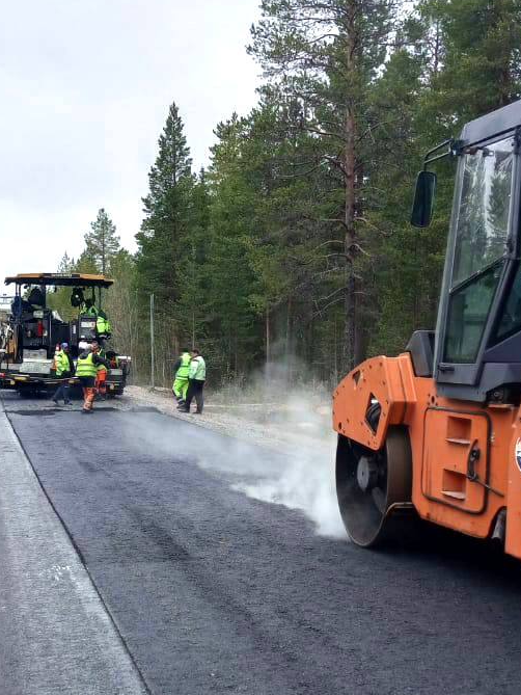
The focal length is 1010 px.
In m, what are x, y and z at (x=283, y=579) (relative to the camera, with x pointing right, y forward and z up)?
(0.16, 6.68, -1.55)

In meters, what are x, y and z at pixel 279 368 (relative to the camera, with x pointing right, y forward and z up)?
(0.86, 45.92, -0.96)

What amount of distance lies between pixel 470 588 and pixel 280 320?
132 ft

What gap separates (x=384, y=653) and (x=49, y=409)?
69.0 ft

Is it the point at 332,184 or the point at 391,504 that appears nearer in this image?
the point at 391,504

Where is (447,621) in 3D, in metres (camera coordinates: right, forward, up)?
(1.06, 5.68, -1.55)

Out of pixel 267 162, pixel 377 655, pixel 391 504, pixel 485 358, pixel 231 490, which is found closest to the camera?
pixel 377 655

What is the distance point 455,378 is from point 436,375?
1.16 ft

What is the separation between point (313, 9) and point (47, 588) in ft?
71.3

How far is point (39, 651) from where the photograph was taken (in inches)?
197

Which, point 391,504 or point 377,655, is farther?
point 391,504

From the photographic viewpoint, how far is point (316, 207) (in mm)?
25605

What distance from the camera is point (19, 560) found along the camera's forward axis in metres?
7.18

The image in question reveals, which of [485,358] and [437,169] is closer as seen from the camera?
[485,358]

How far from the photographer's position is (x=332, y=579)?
671 centimetres

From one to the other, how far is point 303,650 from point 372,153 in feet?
70.1

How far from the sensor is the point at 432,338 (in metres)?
7.16

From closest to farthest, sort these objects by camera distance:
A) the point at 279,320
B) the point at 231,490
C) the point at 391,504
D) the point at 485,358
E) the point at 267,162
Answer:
the point at 485,358
the point at 391,504
the point at 231,490
the point at 267,162
the point at 279,320

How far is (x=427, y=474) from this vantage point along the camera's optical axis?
6.68 m

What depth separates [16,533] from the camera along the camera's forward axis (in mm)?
8246

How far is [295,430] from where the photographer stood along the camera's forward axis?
20242 mm

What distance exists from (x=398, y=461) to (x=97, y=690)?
10.7 feet

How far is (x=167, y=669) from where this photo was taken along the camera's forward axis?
4735mm
